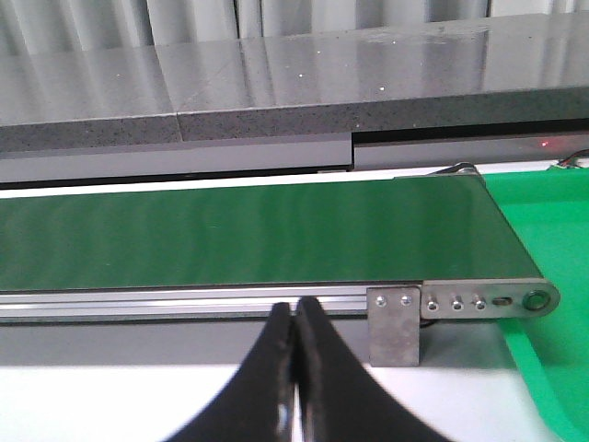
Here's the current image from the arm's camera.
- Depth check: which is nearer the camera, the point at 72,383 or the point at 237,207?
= point at 72,383
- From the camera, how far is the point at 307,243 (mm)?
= 331
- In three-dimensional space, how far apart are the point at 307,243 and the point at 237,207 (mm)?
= 87
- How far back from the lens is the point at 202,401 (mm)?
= 301
